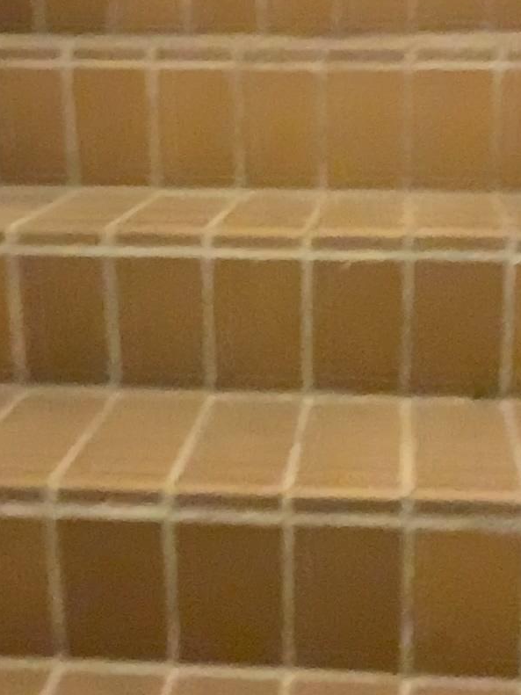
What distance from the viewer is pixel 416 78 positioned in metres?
1.71

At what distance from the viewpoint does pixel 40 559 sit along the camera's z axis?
1326mm

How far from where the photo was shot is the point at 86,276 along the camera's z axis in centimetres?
153

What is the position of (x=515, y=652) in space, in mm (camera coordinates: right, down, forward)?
(231, 275, 1291)

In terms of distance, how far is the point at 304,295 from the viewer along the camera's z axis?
1509 millimetres

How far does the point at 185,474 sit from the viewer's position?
1299mm

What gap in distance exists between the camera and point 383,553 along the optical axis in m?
1.28

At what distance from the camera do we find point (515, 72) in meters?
1.68

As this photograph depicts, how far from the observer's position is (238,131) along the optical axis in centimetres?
176

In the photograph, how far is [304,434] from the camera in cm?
139
